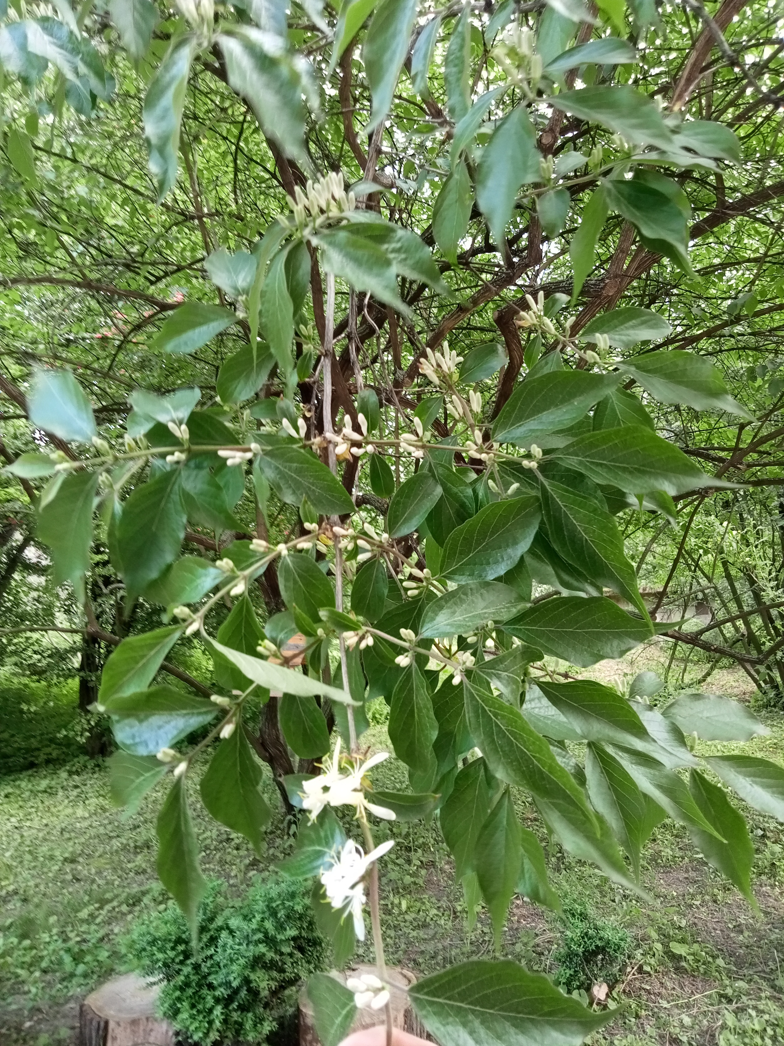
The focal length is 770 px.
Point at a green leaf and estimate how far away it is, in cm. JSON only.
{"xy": [634, 461], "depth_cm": 34.7}
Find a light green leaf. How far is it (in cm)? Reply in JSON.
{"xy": [167, 111], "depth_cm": 27.9}
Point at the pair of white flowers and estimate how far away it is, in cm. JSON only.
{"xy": [342, 785], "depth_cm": 27.7}
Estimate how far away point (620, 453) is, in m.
0.350
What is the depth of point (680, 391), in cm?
40.0
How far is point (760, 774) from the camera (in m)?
0.442
